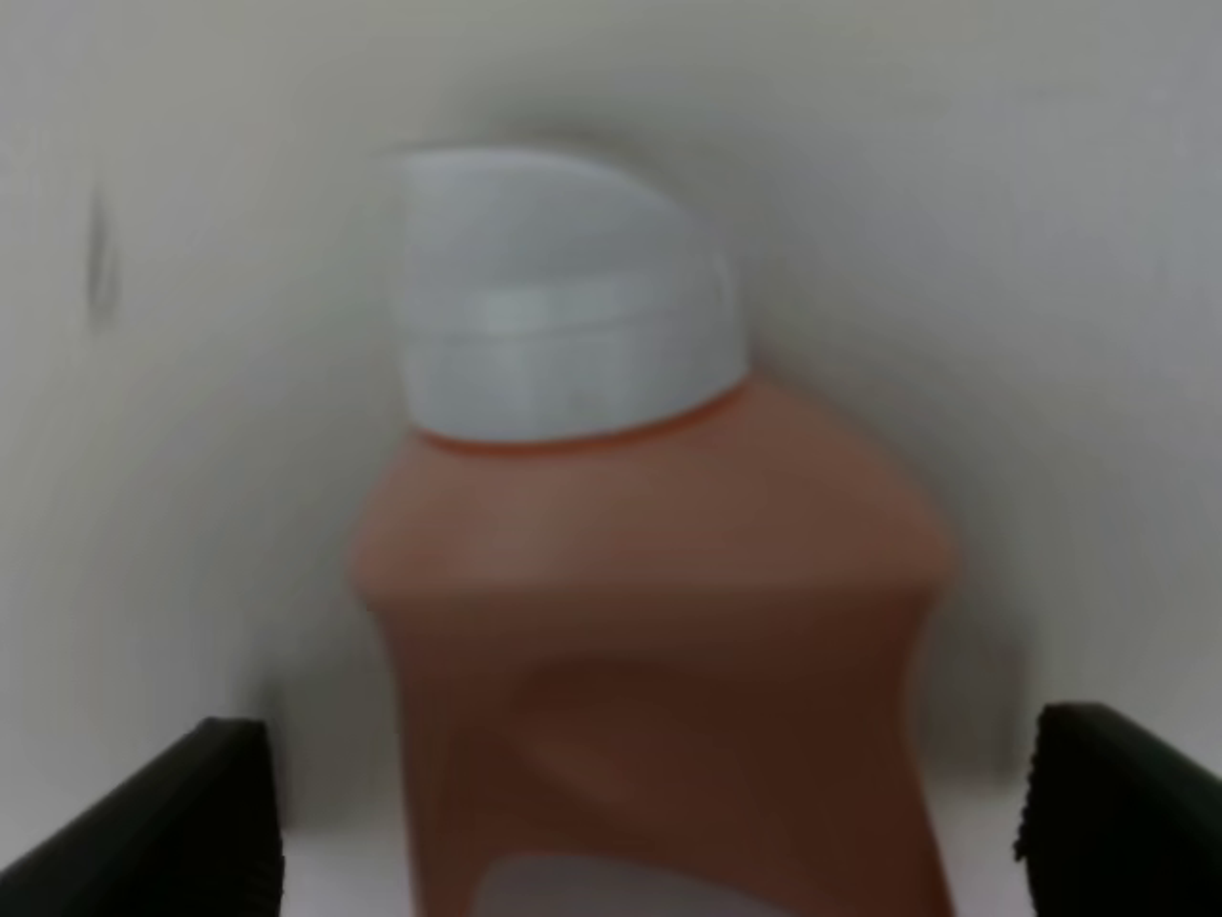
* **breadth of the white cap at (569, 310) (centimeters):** 3.2
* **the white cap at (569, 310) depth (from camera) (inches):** 4.2
